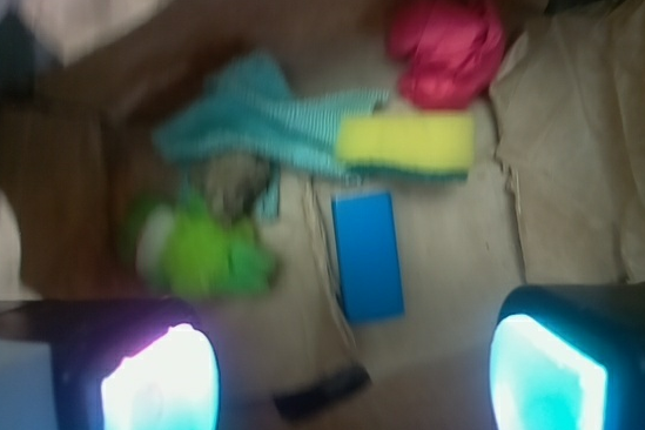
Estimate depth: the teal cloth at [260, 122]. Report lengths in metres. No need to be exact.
0.17 metres.
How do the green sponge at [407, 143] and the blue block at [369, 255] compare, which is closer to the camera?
It looks like the green sponge is nearer.
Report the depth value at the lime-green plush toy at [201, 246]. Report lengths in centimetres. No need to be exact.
It's 18 centimetres away.
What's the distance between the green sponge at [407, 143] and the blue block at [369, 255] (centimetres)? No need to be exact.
The distance is about 6 centimetres.
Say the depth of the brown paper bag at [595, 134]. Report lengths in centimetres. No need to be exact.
I'd estimate 20 centimetres.
